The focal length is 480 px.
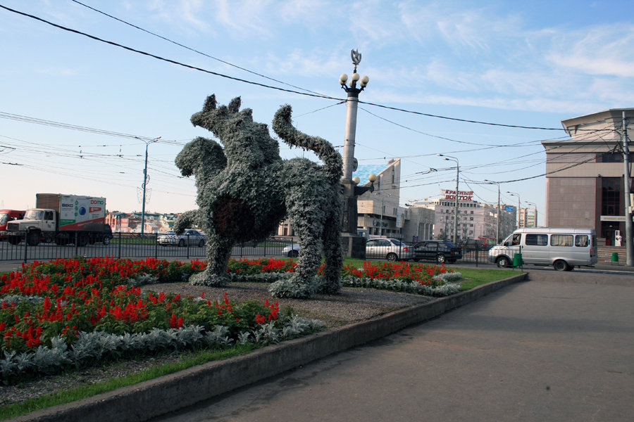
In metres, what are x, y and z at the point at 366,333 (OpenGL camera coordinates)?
(0.74, -1.82, -7.14)

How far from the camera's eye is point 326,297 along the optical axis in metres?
9.32

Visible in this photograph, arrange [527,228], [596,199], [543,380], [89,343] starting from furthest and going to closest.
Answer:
[596,199] → [527,228] → [543,380] → [89,343]

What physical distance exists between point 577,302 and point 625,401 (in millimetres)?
8630

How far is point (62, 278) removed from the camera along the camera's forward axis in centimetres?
875

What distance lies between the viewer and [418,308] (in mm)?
9062

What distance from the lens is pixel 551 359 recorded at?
646 centimetres

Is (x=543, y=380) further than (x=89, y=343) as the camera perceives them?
Yes

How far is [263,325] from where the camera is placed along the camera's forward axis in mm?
5773

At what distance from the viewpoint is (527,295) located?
46.5ft

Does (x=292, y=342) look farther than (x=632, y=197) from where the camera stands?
No

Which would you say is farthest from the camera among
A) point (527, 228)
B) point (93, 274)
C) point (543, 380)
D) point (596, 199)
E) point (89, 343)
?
point (596, 199)

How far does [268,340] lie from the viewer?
219 inches

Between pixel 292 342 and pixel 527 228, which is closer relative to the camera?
pixel 292 342

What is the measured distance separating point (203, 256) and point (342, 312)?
15354mm

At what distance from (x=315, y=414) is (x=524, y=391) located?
7.73ft

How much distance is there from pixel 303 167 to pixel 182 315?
4.01 meters

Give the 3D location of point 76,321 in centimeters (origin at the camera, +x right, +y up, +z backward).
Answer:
(-249, -115, -498)

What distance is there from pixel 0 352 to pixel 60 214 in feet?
105

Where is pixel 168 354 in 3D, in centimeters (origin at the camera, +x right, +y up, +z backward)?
(-154, -149, -498)

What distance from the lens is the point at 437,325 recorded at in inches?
351

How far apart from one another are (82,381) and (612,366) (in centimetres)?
621

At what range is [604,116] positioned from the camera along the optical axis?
51.9 meters
